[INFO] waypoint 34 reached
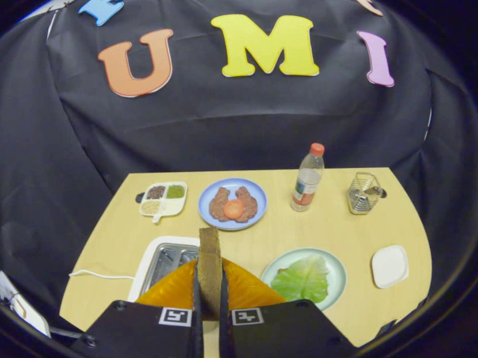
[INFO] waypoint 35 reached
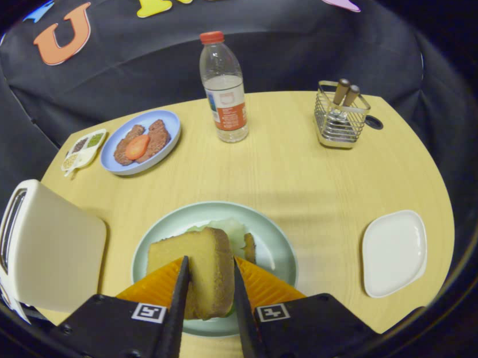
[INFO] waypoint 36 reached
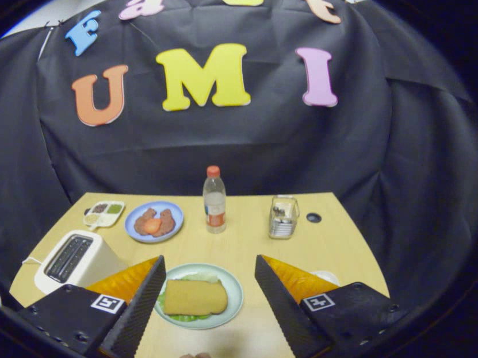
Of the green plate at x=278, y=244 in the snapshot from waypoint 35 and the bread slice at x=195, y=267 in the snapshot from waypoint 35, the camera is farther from the green plate.
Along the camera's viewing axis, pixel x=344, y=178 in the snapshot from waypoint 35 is 270 mm out.
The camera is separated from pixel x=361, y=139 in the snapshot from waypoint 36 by 725 mm.
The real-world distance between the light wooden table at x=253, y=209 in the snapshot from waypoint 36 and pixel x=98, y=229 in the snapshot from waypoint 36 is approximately 579 mm.
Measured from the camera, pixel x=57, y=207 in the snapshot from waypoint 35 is 146 mm away.
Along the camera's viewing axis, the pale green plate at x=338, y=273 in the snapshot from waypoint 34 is 338 mm out.
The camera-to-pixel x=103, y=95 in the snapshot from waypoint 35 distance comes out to 493 mm.
